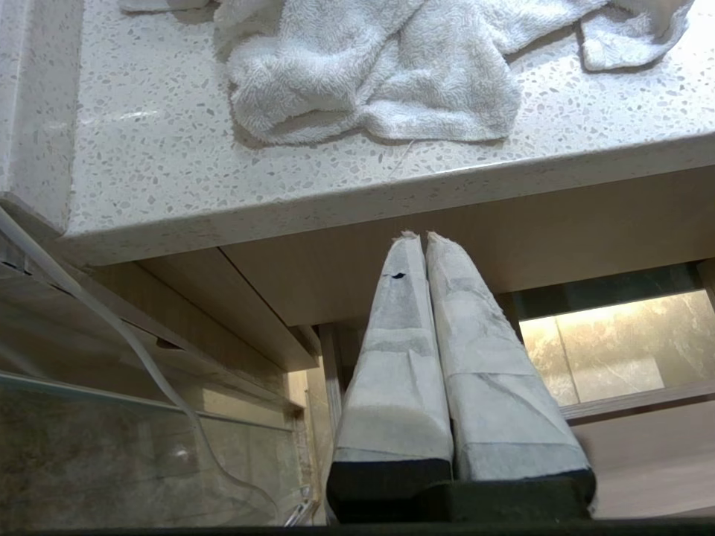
| pixel 48,63 camera distance | 24.8 cm |
| pixel 94,248 depth (from camera) | 25.1 cm |
| d(pixel 94,248, pixel 660,116) | 30.4 cm |
| range to pixel 660,116 | 24.5 cm |
| pixel 538,132 to pixel 613,174 dist | 5.9 cm |
